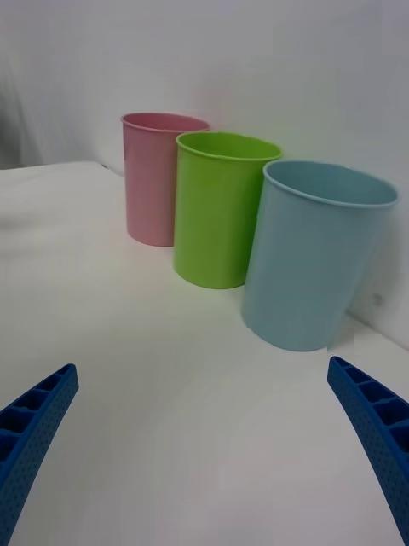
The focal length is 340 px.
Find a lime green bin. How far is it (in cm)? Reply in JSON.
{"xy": [219, 188], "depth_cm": 47.5}
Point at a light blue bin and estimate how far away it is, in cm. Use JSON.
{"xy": [311, 240], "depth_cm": 37.6}
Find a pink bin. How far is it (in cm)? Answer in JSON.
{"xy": [149, 148], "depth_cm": 56.6}
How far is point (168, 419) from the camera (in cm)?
36.5
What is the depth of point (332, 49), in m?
0.45
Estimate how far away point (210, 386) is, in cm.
40.8
